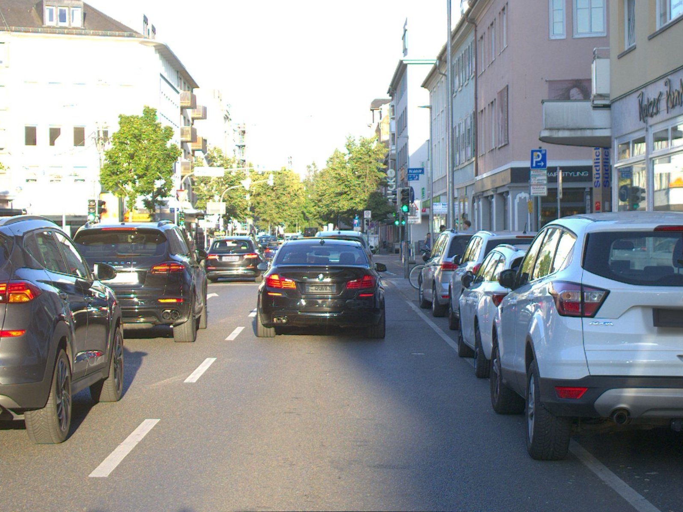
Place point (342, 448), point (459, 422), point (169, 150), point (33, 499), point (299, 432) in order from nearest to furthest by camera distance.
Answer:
point (33, 499), point (342, 448), point (299, 432), point (459, 422), point (169, 150)

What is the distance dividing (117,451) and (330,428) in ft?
6.73

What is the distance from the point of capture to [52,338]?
979 centimetres

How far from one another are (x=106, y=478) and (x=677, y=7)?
73.2 feet

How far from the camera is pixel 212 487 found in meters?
8.86

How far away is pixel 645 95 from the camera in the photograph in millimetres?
30861

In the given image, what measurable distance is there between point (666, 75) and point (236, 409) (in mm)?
18159

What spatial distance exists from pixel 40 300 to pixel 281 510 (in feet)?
8.74

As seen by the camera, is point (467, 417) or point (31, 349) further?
point (467, 417)

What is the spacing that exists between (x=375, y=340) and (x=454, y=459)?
440 inches

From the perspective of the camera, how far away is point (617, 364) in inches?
355

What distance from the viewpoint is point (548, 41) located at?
5157 centimetres

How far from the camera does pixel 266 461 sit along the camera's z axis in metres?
9.94

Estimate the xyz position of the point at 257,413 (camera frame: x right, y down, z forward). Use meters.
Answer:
(-0.73, 1.34, 12.56)

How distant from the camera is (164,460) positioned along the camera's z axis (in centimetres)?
1005

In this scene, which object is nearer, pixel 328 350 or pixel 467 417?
pixel 467 417

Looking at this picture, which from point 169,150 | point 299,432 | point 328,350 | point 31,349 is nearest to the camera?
point 31,349

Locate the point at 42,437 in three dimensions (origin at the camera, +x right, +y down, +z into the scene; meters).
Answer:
(-2.08, 1.26, 10.18)

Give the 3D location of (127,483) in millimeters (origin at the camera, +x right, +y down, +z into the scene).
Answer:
(-1303, 1380, 8922)

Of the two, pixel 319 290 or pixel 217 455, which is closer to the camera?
pixel 217 455

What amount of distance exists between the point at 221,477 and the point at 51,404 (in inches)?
57.5

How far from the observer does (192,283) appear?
64.9 ft

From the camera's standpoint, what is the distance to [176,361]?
17.9 metres
